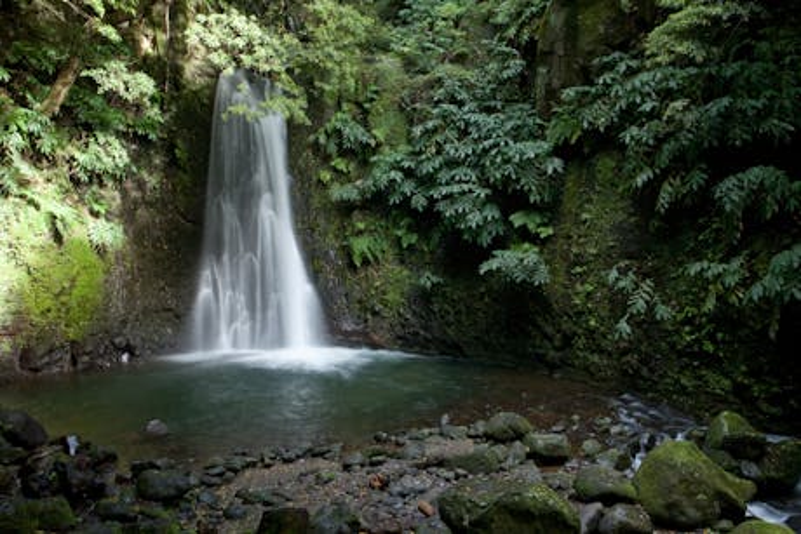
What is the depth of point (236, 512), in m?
3.692
